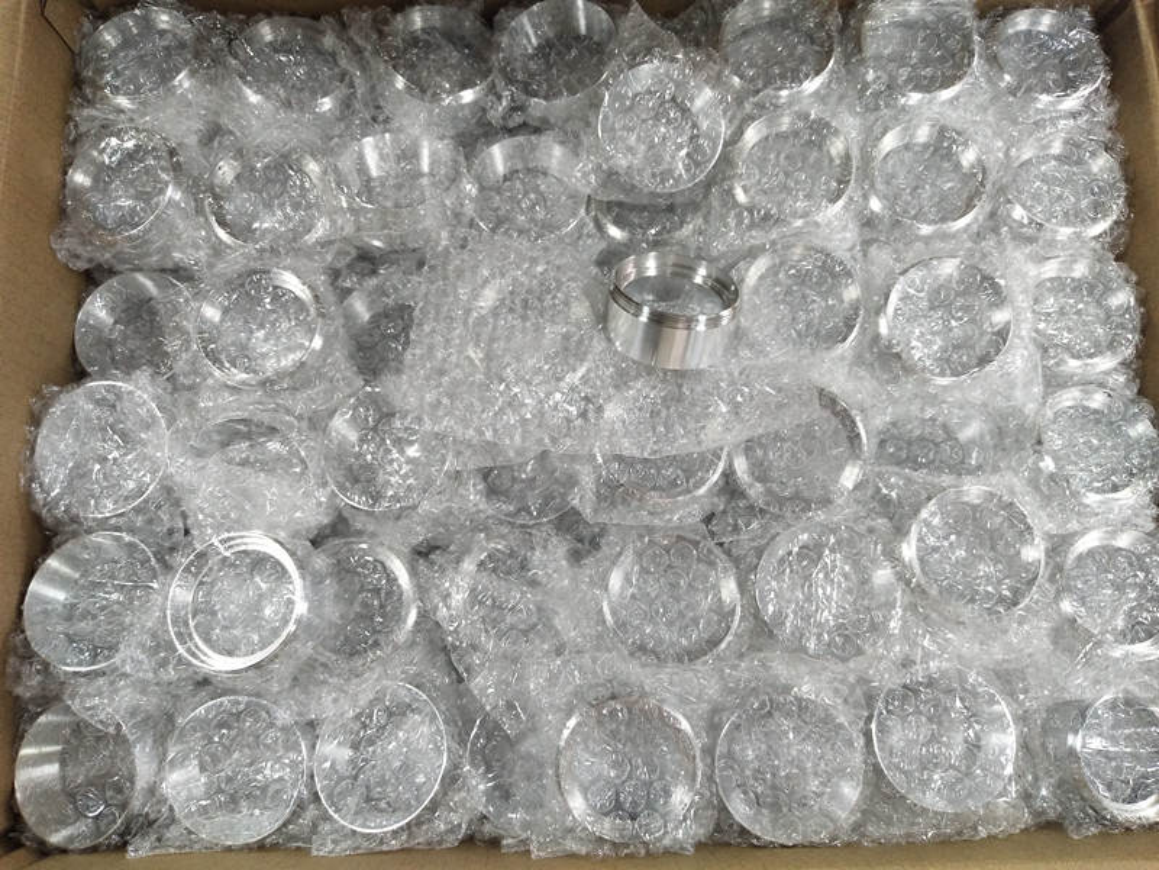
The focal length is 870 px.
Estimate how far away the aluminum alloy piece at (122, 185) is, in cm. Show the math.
Opposite edges: (116, 125), (116, 246)
Physical size: about 6.1 cm
Apparent size = 246 - 125 = 121 px
Distance = focal length * physical size / apparent size = 870 * 6.1 / 121 = 43.9 cm
